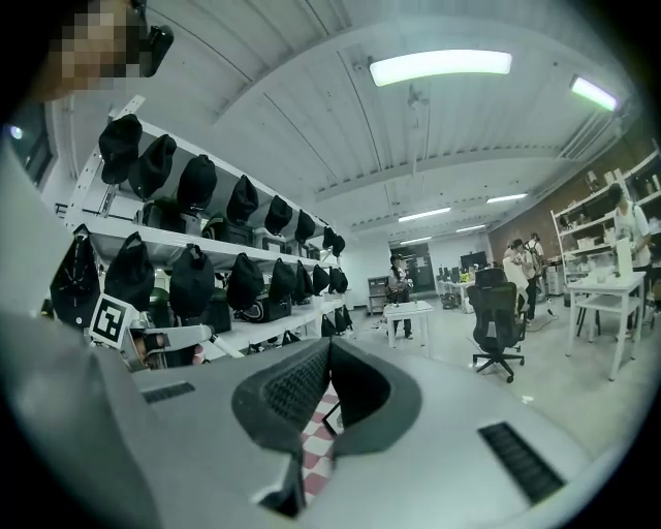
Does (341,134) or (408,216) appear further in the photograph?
(408,216)

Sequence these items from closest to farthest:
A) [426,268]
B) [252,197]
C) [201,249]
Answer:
[201,249] → [252,197] → [426,268]

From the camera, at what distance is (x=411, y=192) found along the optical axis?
9.385 feet

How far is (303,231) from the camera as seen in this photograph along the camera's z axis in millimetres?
1133

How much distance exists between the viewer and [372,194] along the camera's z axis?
2907 mm

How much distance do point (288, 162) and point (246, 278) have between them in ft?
6.36

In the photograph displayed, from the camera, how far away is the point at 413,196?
302.0 centimetres

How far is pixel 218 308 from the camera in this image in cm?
67.8

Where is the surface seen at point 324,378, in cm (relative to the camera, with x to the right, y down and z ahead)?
(-0.4, 7.9, 9.1)

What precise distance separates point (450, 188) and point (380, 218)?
1897mm

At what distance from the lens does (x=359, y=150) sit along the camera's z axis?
1788mm

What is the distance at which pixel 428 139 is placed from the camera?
154.5cm

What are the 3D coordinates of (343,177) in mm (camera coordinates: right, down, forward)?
(208, -1384, 2342)

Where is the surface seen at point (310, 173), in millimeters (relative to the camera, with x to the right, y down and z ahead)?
(-305, -1347, 2152)

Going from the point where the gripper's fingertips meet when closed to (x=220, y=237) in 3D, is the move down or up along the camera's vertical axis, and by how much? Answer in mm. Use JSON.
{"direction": "up", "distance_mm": 187}

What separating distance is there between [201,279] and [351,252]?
4423 mm

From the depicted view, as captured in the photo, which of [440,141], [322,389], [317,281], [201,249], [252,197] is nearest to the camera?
[322,389]

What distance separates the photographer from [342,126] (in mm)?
1410

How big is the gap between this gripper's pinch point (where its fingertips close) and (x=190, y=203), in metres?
0.69

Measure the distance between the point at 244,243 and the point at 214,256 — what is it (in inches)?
9.14

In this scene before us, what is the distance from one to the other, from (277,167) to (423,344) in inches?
139.09

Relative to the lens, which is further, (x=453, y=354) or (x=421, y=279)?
(x=421, y=279)

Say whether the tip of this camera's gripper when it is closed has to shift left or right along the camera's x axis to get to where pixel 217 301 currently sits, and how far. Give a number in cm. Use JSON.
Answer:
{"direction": "left", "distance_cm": 57.0}

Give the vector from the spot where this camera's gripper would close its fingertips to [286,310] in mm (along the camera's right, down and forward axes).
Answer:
(-313, 299, 976)

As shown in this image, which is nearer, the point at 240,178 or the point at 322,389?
the point at 322,389

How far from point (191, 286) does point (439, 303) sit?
559.8cm

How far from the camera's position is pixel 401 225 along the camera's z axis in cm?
423.7
